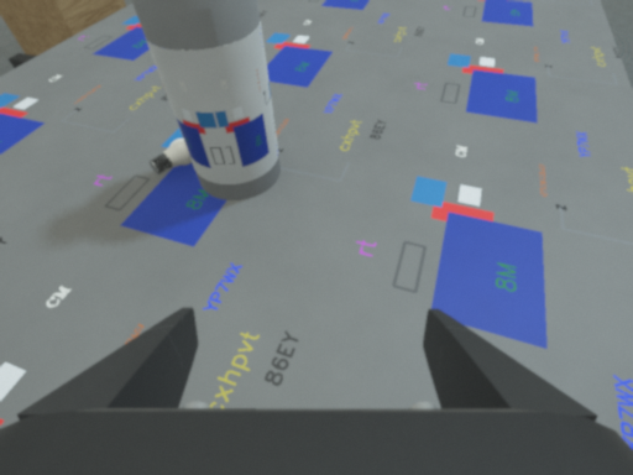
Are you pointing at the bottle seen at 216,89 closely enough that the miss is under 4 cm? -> No.
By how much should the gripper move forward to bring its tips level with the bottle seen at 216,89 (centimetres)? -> Roughly 11.1 cm ahead of the tips.
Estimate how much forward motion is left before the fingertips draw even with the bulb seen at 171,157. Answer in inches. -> Approx. 6.7 in.
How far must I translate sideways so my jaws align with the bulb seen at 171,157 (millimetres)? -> Looks like 102 mm to the left.
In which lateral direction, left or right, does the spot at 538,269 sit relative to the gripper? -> Hmm, right.
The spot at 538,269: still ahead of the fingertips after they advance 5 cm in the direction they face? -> Yes.
